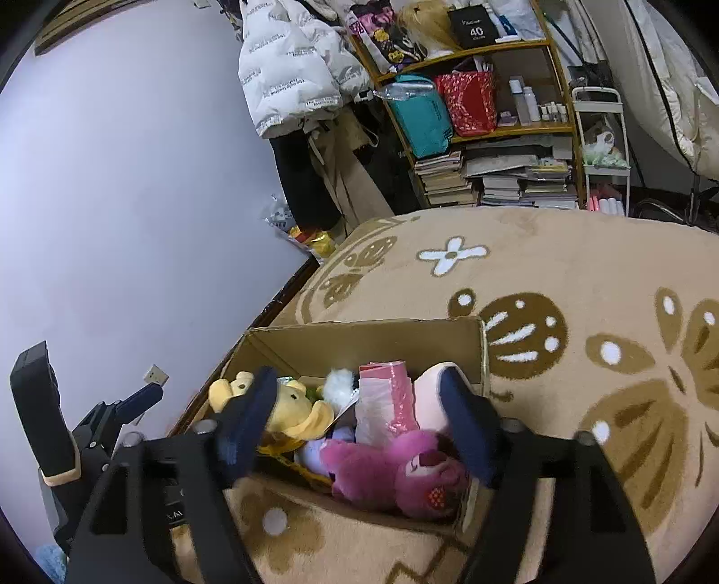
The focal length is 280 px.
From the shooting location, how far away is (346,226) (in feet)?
3.897

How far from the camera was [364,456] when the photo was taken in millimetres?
172

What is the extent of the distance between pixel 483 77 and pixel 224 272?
50.07 inches

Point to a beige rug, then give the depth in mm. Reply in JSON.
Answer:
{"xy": [562, 279], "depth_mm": 279}

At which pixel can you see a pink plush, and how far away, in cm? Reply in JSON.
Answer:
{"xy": [405, 472], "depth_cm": 15.6}

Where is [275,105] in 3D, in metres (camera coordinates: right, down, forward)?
(-0.248, -0.579, 0.659)

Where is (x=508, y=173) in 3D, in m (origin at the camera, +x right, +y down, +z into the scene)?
(0.577, -0.478, 0.873)

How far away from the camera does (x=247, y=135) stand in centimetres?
104.2

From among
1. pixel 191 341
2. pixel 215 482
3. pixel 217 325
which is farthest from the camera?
pixel 217 325

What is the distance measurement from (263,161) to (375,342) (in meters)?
1.206

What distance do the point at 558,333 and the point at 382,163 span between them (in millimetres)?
1053

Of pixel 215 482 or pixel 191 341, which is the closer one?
pixel 215 482

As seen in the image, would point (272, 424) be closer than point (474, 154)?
Yes

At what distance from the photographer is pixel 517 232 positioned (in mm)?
373

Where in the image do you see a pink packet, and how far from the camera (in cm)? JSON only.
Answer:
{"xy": [382, 400], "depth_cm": 20.4}

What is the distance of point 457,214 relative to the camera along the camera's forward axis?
1.611 ft

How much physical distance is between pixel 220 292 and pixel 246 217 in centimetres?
34.7

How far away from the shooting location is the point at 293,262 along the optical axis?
1.356m

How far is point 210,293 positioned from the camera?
3.466ft

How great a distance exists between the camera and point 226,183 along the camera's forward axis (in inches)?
40.49
